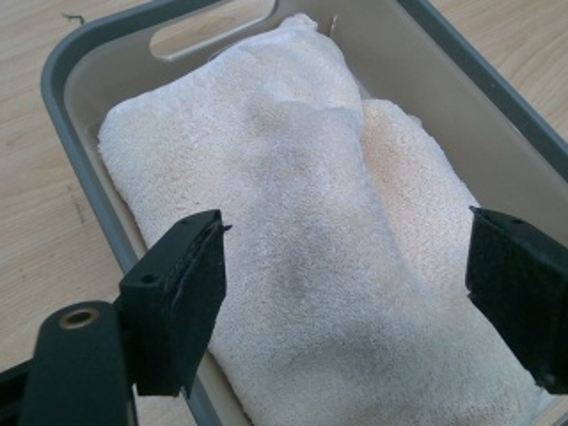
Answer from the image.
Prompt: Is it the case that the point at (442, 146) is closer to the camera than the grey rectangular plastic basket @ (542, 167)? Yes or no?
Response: no

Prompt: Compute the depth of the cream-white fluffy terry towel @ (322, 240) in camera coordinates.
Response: 5.1 inches

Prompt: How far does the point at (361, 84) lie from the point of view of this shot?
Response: 10.6 inches

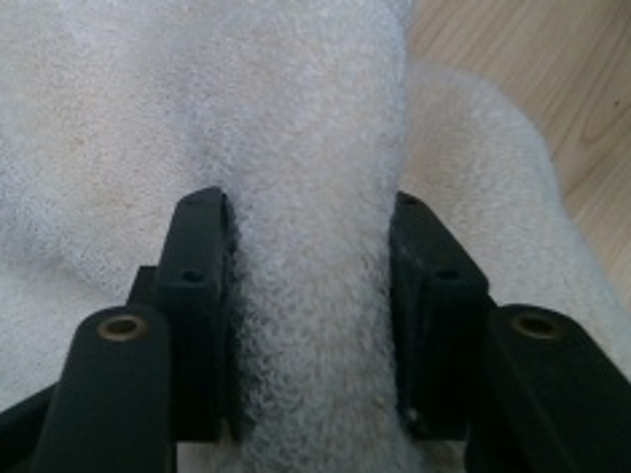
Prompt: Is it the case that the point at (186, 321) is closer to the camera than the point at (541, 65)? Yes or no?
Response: yes

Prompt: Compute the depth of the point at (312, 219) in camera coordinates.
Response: 3.6 inches

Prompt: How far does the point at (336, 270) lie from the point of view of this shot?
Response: 3.5 inches

